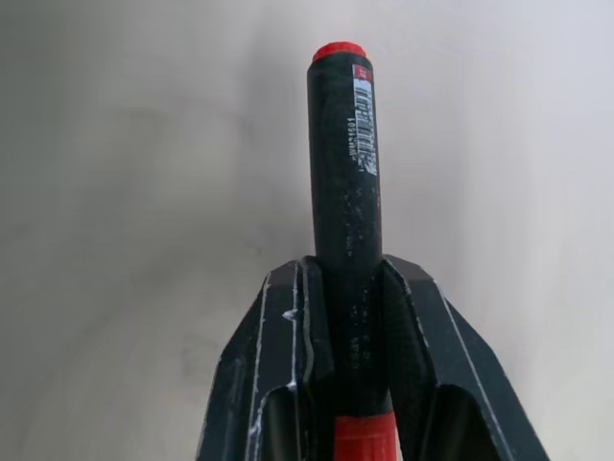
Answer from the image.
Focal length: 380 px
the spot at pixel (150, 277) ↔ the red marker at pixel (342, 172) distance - 5.6 centimetres.
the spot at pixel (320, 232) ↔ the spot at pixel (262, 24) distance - 7.5 centimetres.
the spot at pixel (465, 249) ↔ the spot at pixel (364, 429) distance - 7.4 centimetres.
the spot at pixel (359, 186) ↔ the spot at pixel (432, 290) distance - 2.8 centimetres.
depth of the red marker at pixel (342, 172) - 8.5 centimetres.
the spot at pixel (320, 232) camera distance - 8.6 centimetres.
